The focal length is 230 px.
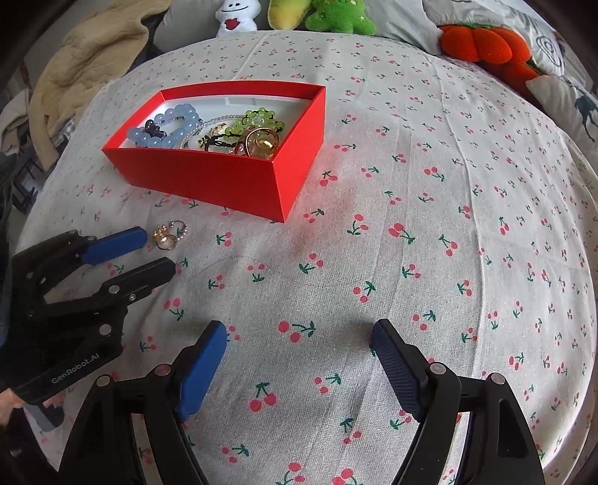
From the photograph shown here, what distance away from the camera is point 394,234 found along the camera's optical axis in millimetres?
136

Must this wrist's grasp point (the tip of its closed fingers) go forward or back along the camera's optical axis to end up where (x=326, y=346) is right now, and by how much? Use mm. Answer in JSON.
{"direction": "back", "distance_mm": 18}

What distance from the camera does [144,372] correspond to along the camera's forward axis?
0.107 meters

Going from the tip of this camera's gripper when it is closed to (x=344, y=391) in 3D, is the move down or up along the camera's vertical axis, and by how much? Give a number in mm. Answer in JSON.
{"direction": "down", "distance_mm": 28}

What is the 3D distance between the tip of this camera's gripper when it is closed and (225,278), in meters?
0.052

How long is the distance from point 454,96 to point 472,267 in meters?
0.271

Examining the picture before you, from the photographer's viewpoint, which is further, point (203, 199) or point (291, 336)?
point (203, 199)

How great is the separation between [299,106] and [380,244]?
0.115 meters

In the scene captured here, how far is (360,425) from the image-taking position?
0.092 metres

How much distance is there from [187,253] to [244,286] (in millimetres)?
49

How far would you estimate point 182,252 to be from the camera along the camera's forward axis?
5.54 inches

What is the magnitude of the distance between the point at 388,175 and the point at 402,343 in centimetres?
12.6

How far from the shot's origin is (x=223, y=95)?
0.504 ft

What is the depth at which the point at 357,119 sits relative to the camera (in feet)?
0.586

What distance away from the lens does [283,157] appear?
0.108 meters

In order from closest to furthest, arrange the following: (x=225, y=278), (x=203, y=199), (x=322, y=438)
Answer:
(x=322, y=438) → (x=225, y=278) → (x=203, y=199)

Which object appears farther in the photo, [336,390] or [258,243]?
[258,243]

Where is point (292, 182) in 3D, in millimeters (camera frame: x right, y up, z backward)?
(-5, 49, -135)

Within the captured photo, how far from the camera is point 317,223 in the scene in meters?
0.144

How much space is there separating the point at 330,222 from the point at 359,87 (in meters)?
0.206

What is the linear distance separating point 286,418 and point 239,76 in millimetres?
384

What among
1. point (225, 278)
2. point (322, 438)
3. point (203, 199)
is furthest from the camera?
point (203, 199)

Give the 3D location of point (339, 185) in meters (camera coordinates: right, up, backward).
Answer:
(0.028, 0.055, -0.155)

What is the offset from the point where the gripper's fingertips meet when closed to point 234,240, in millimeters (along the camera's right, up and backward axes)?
(-43, 50, -12)

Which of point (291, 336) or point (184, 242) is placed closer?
point (291, 336)

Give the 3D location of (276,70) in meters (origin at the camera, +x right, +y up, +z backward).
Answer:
(-0.033, 0.265, -0.234)

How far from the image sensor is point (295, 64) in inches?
9.07
